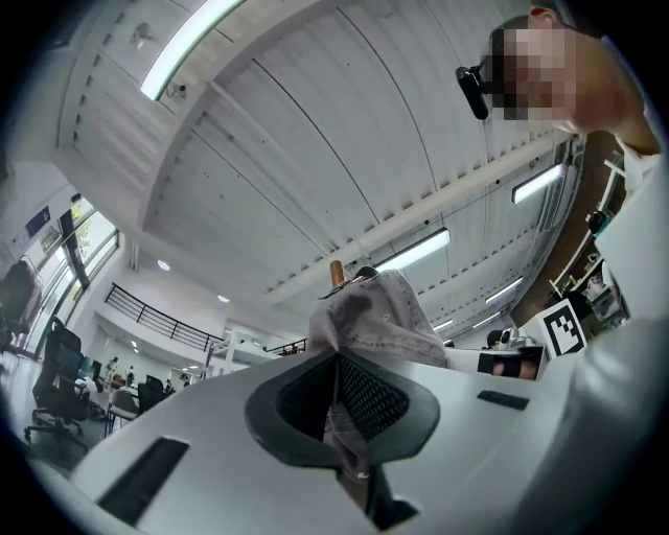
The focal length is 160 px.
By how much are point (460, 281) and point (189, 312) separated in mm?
8845

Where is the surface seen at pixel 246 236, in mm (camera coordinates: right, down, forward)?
(-1001, -356, 1627)

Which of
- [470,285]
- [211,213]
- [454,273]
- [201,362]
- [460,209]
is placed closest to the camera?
[211,213]

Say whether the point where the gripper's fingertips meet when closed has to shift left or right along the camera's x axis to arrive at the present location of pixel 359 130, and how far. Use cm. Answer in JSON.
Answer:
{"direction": "right", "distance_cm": 18.5}

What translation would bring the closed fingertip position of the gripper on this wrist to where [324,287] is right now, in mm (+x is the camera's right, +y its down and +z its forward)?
(-174, 257, 2355)

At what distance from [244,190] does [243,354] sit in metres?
1.567

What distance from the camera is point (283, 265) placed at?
202.1cm

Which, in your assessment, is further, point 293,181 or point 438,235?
point 438,235

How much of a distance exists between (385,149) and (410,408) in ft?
5.264

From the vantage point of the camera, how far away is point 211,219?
55.39 inches

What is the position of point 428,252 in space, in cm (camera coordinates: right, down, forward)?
(101.7, -17.5, 158.3)

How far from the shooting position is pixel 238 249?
1731mm

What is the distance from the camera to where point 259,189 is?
1.289 metres

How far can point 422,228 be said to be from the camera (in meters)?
1.817

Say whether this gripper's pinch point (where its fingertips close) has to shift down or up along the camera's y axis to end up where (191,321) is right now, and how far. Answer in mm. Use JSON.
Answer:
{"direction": "down", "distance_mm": 2177}

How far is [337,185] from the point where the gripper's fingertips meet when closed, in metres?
1.502

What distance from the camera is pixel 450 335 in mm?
5759

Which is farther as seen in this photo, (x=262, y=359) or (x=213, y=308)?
(x=213, y=308)

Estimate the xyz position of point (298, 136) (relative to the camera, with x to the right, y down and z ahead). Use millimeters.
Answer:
(-292, -1052, 1026)

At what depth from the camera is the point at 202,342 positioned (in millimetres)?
5101

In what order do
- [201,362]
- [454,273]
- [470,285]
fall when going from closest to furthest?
[454,273] → [470,285] → [201,362]

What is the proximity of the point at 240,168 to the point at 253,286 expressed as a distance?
1.669m

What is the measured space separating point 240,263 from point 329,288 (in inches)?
53.45

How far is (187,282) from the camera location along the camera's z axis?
4092 mm

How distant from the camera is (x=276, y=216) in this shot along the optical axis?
151.5 cm

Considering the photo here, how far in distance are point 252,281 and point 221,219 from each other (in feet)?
3.370

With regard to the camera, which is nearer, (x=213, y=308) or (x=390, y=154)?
(x=390, y=154)
